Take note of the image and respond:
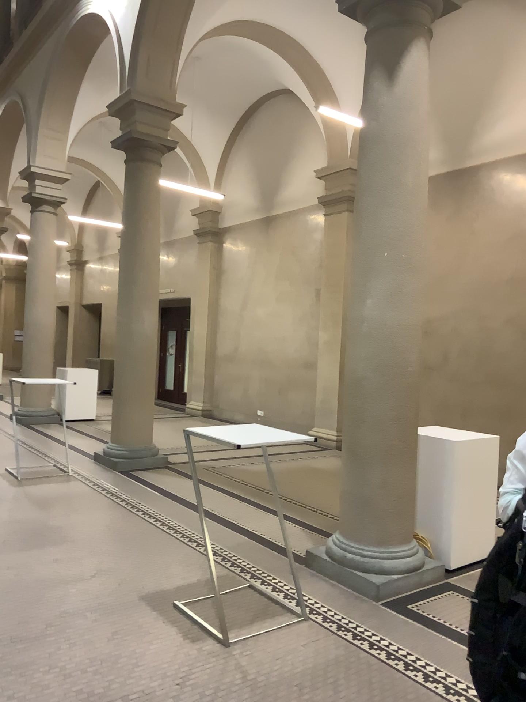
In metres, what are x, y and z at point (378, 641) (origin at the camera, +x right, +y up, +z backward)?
(0.65, -1.67, -3.27)

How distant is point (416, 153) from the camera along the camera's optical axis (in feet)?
13.3

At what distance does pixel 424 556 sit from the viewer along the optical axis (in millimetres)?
4242

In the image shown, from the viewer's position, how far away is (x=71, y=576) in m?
3.90

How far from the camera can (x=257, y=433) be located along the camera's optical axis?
3512 millimetres

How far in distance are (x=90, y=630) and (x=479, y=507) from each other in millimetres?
3017

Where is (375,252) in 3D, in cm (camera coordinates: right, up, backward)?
(80, 64, -412)

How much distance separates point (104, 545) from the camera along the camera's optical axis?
448cm

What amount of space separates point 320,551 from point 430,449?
114cm

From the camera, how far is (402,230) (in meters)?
4.02

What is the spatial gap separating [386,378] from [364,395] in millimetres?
200

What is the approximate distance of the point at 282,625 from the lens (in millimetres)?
3416

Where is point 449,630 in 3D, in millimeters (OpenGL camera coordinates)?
(1104, -1691, -3445)

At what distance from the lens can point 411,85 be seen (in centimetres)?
408

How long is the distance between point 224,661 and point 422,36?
4192 mm

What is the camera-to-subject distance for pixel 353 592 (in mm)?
3879

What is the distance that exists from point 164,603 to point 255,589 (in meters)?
0.63
